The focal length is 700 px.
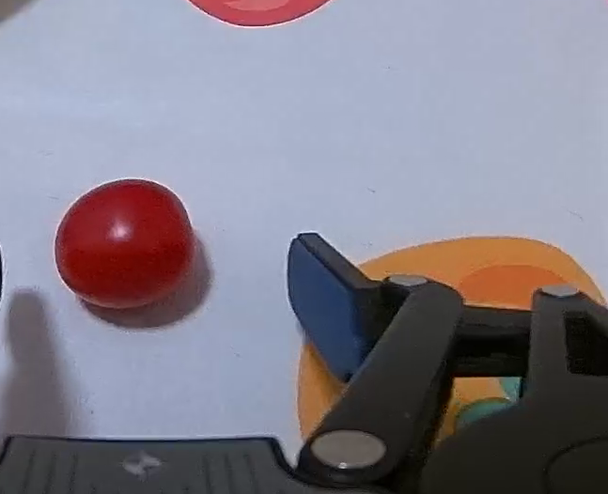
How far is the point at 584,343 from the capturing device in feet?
0.30

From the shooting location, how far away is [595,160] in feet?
0.68

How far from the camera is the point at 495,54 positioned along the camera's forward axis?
0.22 m

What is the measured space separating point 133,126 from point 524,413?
0.16 metres

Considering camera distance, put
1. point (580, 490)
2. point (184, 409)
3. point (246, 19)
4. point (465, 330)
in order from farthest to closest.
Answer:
point (246, 19) > point (184, 409) > point (465, 330) > point (580, 490)

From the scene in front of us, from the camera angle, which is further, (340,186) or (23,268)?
(340,186)

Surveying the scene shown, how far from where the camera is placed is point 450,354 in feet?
0.29

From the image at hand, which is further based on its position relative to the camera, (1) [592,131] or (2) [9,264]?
(1) [592,131]

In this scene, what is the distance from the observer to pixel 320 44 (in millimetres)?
220

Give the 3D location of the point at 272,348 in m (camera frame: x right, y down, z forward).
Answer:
(-0.007, 0.025, 0.173)

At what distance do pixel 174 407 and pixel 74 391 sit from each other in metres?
0.02

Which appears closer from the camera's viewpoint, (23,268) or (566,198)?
(23,268)

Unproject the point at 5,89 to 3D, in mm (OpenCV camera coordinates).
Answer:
(-93, -48, 200)

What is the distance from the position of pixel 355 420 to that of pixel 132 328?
4.33 inches

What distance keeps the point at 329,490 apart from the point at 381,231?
0.13 meters

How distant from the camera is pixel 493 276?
18.7cm

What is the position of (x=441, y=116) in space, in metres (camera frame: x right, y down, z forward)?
(0.043, -0.038, 0.211)

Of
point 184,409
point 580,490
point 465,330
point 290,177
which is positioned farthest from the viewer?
point 290,177

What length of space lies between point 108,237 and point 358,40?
11.2 cm

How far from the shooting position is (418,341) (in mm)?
88

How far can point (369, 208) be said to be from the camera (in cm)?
19.4

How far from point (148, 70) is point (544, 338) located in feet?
0.53

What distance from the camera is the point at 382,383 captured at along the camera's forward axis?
0.08m
